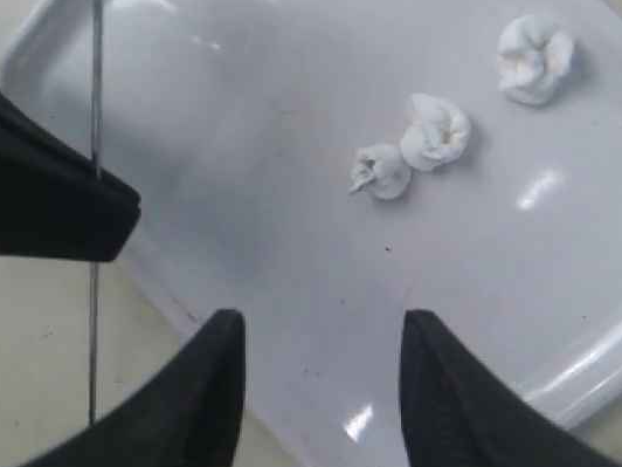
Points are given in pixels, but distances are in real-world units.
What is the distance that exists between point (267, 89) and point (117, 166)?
74 mm

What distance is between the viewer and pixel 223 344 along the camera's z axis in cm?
10.0

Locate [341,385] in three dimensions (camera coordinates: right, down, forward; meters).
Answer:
(0.012, 0.061, 0.235)

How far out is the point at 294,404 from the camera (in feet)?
0.794

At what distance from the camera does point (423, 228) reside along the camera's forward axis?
0.702ft

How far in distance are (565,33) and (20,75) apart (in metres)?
0.213

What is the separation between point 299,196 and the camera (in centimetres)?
22.5

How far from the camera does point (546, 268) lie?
0.205 meters

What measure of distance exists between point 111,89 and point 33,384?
144 millimetres

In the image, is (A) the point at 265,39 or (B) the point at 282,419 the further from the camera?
(B) the point at 282,419

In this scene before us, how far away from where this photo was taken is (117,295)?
25.8 cm

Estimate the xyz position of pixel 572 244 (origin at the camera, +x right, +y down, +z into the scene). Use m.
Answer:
(0.091, 0.004, 0.201)

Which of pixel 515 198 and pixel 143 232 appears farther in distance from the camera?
pixel 143 232

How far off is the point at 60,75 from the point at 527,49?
0.186 m

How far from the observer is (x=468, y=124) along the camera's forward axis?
202mm

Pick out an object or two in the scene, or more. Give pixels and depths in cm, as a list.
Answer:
- white tray (304,57): 21.4 cm

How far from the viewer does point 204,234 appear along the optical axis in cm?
23.9

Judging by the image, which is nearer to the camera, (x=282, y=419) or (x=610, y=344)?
(x=610, y=344)
